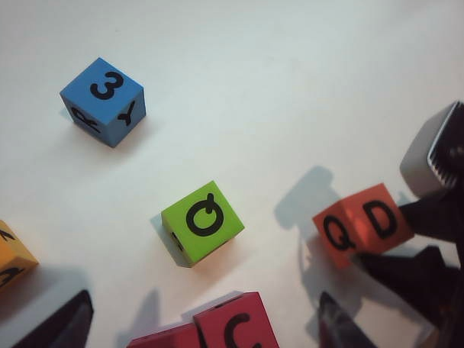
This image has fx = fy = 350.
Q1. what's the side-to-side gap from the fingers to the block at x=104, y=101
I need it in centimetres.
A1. Left 11.0 cm.

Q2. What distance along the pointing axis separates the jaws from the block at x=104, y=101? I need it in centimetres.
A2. 22.9 cm.

